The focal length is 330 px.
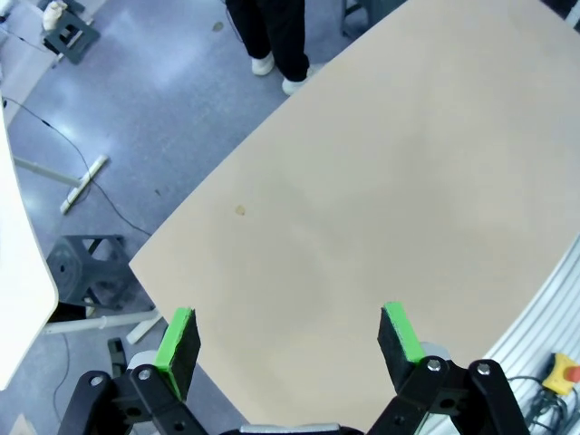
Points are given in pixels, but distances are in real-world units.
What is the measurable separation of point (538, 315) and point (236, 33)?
6.657 ft

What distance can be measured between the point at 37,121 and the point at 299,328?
2.885 metres

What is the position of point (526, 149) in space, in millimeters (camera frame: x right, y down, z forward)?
(457, -143, 502)

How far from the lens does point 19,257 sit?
74.9 centimetres

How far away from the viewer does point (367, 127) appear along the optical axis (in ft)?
1.888

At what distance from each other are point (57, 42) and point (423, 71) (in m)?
2.750

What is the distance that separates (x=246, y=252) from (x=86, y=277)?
111.4 cm

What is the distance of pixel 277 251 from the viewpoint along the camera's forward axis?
57.5cm

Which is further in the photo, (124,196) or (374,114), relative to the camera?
(124,196)

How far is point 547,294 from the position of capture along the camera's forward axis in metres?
0.568

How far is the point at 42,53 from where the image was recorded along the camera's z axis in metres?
2.163

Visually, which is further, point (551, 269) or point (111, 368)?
point (111, 368)

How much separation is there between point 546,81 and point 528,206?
30.5 cm

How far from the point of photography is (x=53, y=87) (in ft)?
7.107

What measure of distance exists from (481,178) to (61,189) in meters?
2.374

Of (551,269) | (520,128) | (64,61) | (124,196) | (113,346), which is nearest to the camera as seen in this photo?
(551,269)

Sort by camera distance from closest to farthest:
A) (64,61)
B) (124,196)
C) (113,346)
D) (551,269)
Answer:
(551,269) < (113,346) < (124,196) < (64,61)

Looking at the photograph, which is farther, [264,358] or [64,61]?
[64,61]

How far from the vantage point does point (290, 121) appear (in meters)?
0.611

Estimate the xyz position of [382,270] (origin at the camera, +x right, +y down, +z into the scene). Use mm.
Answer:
(158, 78, 531)

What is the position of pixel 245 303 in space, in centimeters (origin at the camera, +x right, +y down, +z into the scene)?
(-7.7, 14.1, 57.2)

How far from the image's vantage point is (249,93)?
1.664 metres

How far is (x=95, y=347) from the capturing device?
1.642 metres
